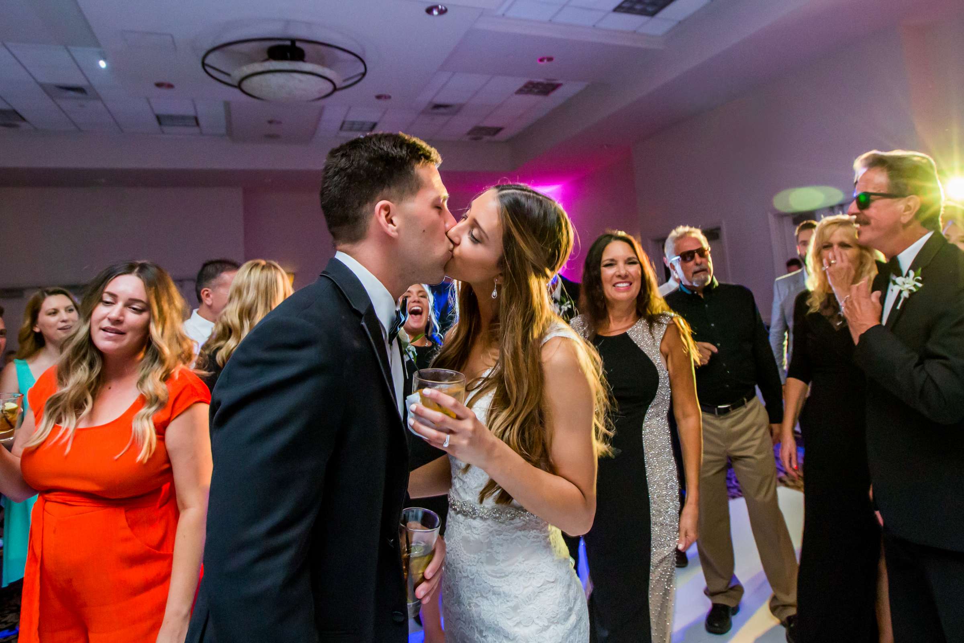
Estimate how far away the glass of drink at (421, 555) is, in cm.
129.2
